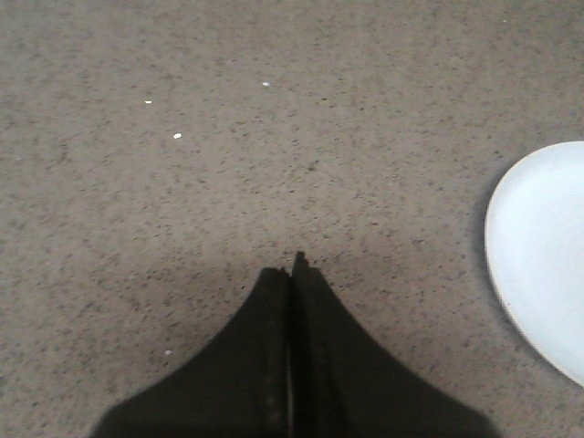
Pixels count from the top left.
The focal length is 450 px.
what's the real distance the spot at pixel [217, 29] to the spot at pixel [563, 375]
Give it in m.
About 0.365 metres, straight-line.
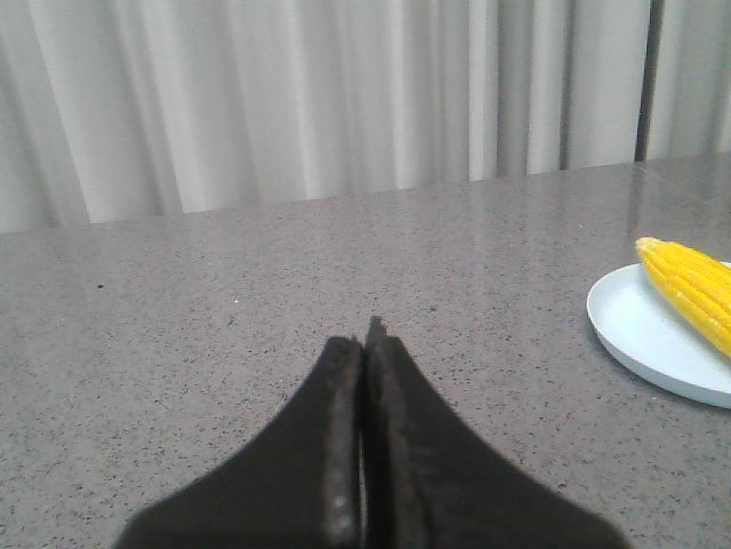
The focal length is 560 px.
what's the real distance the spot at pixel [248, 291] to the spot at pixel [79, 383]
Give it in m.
About 0.169 metres, straight-line.
